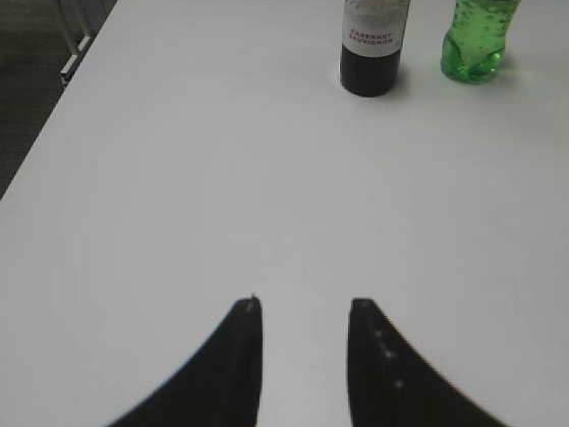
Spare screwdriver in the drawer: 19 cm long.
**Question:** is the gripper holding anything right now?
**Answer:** No, it's empty.

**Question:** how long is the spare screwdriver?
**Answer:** 19 cm

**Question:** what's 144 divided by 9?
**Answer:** 144 divided by 9 is 16.

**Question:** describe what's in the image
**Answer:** A dark gripper's two fingers reach over a mostly empty white table, with a dark Cabernet Sauvignon bottle and a shiny green bottle partly visible at the top edge.

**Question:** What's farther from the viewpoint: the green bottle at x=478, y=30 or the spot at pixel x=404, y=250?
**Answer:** The green bottle at x=478, y=30 is farther.

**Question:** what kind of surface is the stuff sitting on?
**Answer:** It's a plain white tabletop.

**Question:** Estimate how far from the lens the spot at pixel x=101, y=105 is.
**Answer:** Around 0.556 m.

